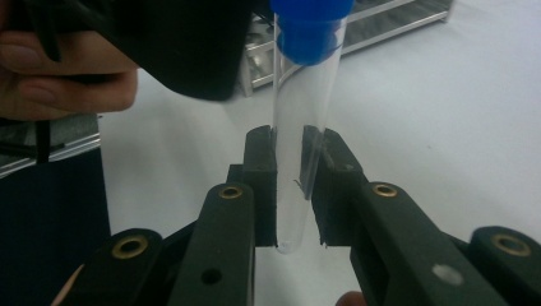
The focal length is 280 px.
The estimated depth of the surface at [290, 276] from the camera is 5.7 in.
The estimated depth of the surface at [255, 87] from the camera is 9.5 in.
The estimated depth of the surface at [125, 176] from the camera is 7.7 in.
The estimated depth of the surface at [371, 35] from the camera is 10.4 in.
